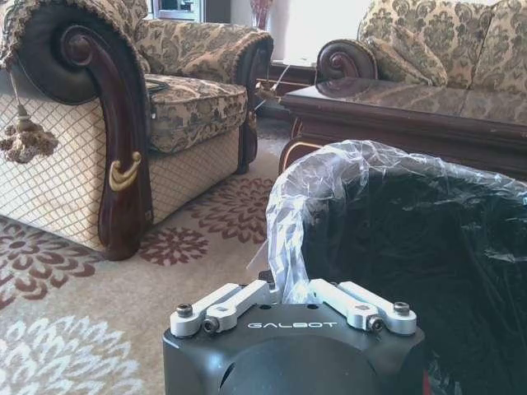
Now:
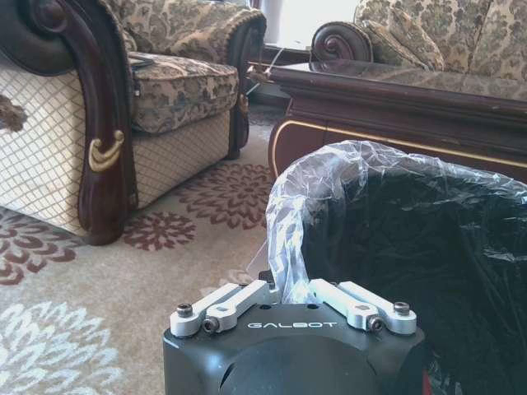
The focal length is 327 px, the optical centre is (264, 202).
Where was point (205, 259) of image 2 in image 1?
[218, 273]
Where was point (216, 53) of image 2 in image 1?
[225, 73]
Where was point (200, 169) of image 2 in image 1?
[211, 184]
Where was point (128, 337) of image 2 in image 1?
[148, 350]
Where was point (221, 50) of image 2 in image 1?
[230, 71]
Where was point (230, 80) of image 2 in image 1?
[240, 99]
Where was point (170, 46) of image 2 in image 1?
[182, 67]
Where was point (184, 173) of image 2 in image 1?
[196, 189]
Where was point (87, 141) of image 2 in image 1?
[108, 162]
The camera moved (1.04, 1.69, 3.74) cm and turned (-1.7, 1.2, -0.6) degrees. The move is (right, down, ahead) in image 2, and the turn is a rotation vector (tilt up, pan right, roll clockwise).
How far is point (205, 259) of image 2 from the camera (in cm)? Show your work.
Same point in image 1: (218, 273)
Lens distortion: small
With the camera's turn undone = (218, 273) rotated by (1.7, -1.2, 0.6) degrees = (211, 263)
Parallax in x = 211 - 205 = 6 px, too small to triangulate
Depth by eye ≈ 92.0 cm
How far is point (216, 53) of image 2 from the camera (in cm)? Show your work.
Same point in image 1: (225, 73)
Lens distortion: small
With the camera's turn undone = (225, 73) rotated by (1.7, -1.2, 0.6) degrees = (219, 61)
Parallax in y = 61 - 53 = 8 px, too small to triangulate
Depth by eye ≈ 130.3 cm
